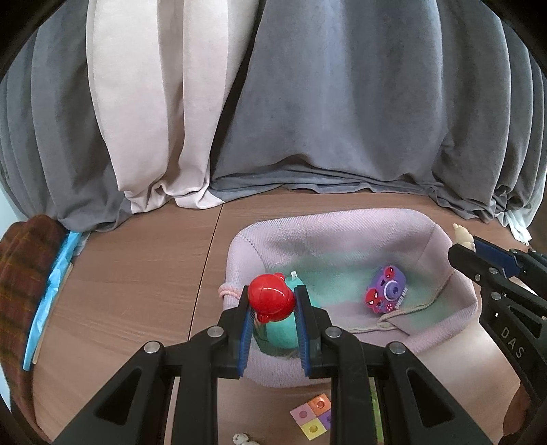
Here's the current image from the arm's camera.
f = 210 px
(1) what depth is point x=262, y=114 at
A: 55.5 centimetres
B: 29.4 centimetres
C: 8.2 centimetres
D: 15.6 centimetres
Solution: B
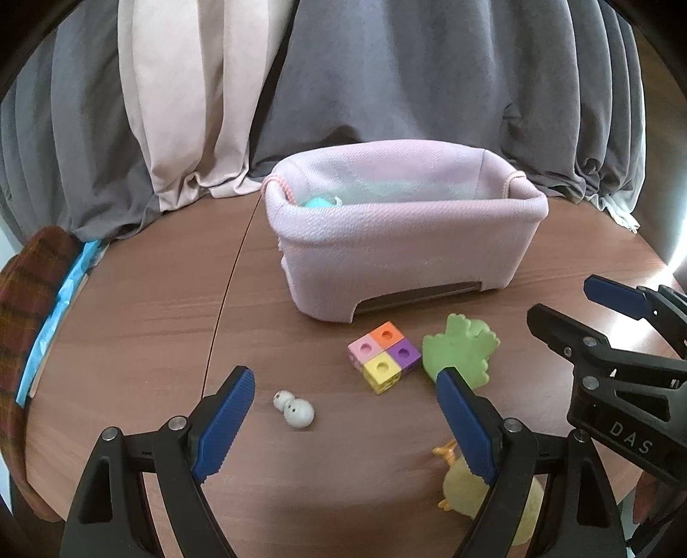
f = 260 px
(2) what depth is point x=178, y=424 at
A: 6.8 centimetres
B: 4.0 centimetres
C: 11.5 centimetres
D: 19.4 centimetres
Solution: A
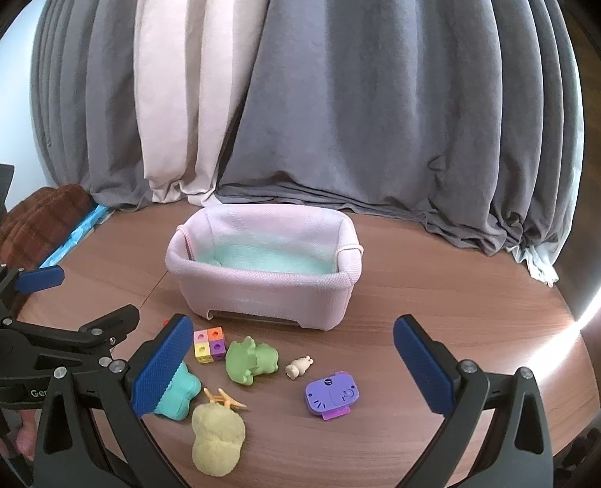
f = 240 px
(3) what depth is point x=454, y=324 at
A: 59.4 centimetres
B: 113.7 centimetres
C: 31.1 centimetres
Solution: C
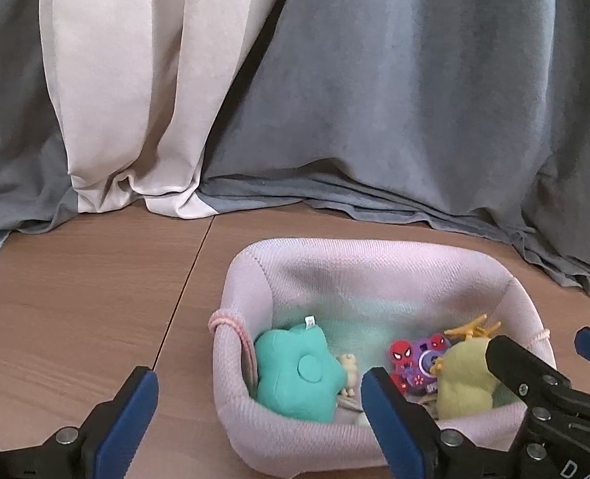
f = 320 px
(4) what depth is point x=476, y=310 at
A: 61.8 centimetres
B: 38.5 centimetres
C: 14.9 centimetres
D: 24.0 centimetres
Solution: D
